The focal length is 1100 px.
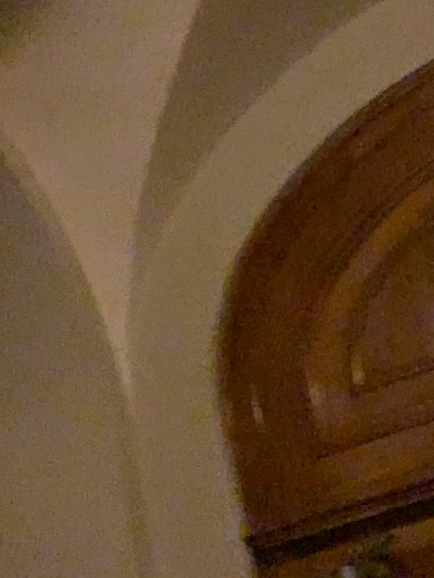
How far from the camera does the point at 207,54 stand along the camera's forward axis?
4.12 metres

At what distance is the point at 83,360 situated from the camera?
13.4 ft

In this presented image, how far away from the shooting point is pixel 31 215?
4076 mm

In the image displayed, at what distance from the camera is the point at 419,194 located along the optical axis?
13.2 feet

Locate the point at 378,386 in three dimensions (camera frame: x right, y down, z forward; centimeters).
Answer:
(56, 34, 386)

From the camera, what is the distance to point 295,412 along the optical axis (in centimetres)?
394

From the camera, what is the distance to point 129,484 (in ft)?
12.9

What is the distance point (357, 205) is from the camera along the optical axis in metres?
4.12

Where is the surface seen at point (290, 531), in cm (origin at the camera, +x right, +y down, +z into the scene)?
(25, 82, 378)

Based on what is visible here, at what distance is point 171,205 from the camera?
14.3 feet

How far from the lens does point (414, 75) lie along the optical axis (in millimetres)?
4165

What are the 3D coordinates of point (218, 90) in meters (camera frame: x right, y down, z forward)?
(0.00, -0.78, 4.32)
